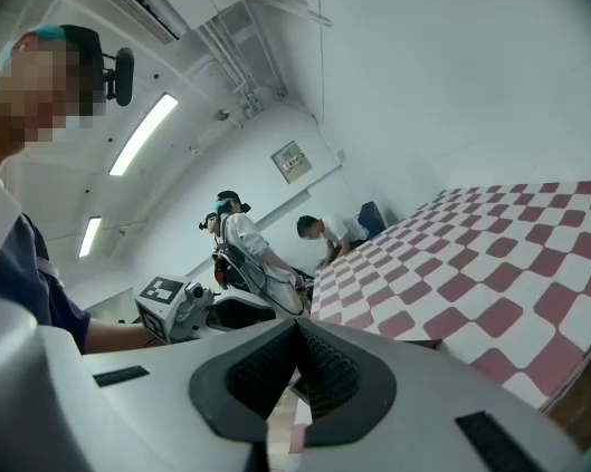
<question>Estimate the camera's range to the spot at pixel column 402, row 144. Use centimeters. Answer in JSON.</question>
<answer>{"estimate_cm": 96.9}</answer>
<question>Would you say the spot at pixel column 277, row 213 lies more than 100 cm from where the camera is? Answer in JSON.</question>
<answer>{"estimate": true}</answer>
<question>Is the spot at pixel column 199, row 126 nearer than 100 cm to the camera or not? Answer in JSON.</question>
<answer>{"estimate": false}</answer>
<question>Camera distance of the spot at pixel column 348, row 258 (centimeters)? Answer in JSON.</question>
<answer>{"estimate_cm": 93.8}</answer>
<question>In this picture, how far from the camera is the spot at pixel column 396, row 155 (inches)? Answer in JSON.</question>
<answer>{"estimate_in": 44.8}</answer>
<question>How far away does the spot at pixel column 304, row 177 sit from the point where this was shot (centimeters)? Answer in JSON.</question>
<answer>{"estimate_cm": 260.9}</answer>
